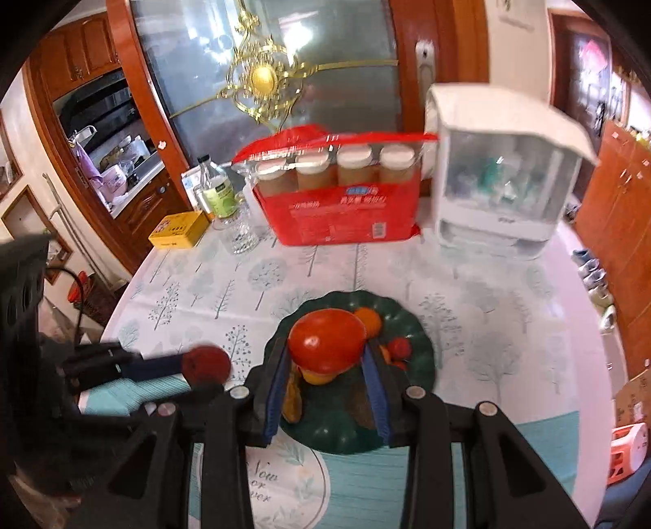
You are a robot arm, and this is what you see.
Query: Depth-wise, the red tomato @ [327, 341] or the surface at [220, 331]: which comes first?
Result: red tomato @ [327, 341]
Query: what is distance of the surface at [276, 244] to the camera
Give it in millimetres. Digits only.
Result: 528
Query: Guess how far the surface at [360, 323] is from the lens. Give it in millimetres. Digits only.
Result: 114
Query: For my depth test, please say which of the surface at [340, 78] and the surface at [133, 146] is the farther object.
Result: surface at [133, 146]
